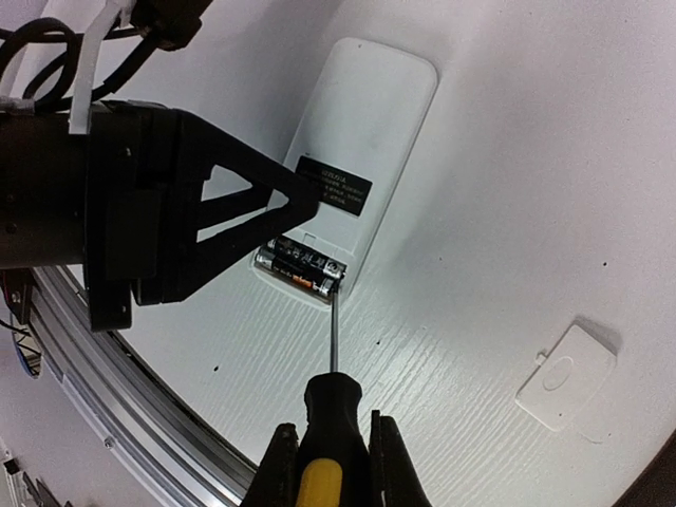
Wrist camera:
What is the distance between the camera and point (x=278, y=211)?
A) 406 mm
B) 249 mm
C) 153 mm
=> C
What is the distance between the camera and point (x=279, y=78)?
A) 191 mm
B) 43 mm
C) 91 mm
=> A
What is the distance between the camera and point (x=568, y=141)?
A) 140 mm
B) 87 mm
=> A
